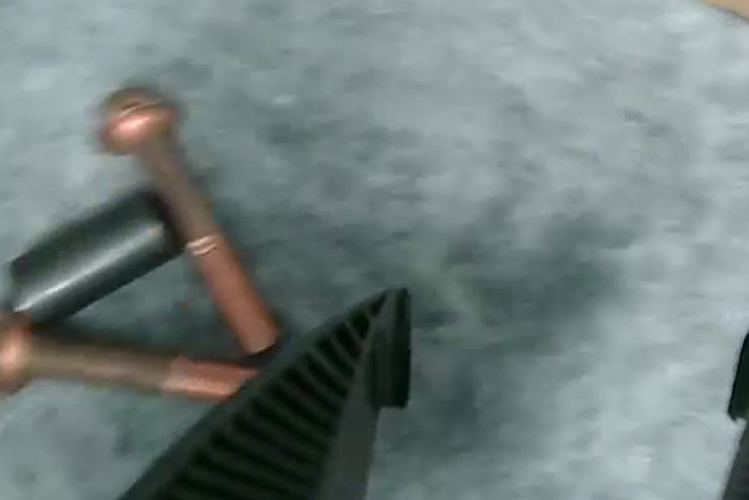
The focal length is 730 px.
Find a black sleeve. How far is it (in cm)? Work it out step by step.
Pixel: (91, 253)
Opposite edges: (68, 222), (107, 294)
Apparent size = sqrt((107 - 68)^2 + (294 - 222)^2) = 82 px
True size ≈ 1.9 cm
Distance = focal length * true size / apparent size = 730 * 1.9 / 82 = 16.9 cm
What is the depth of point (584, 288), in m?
0.169
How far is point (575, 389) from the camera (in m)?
0.161
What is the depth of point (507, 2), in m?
0.203
